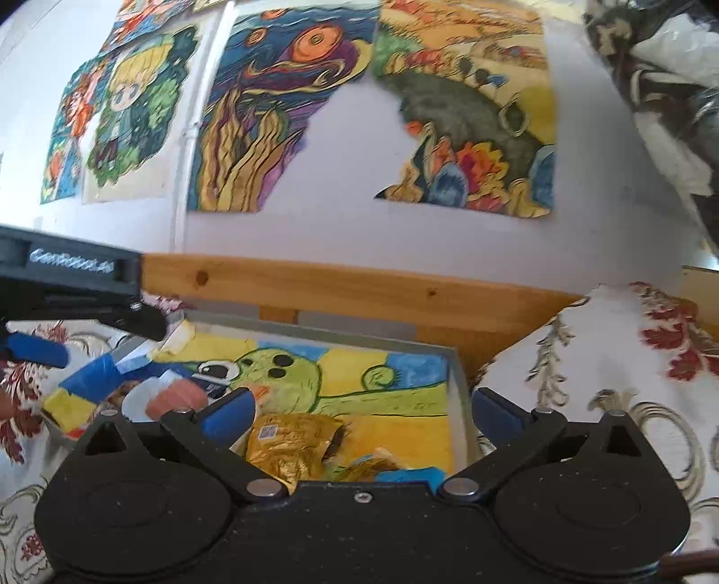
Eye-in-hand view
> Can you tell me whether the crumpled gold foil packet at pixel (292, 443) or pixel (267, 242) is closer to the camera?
crumpled gold foil packet at pixel (292, 443)
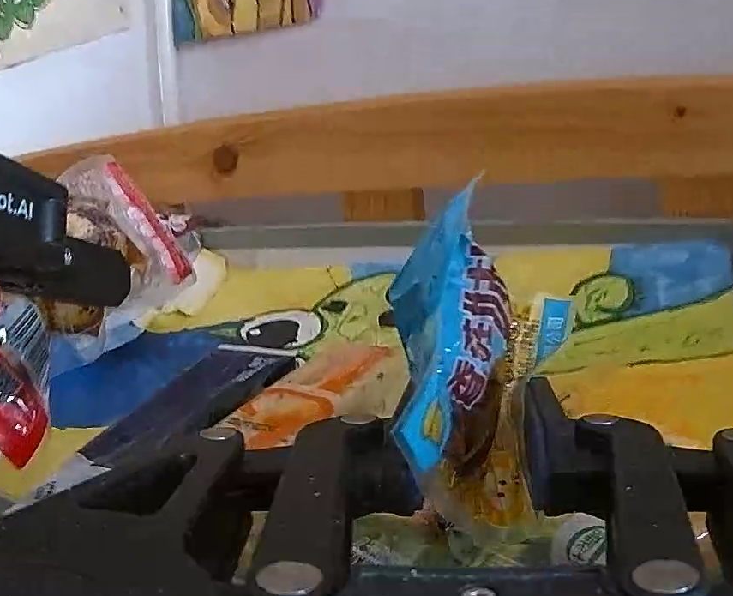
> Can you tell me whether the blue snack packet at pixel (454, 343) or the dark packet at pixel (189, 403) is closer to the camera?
blue snack packet
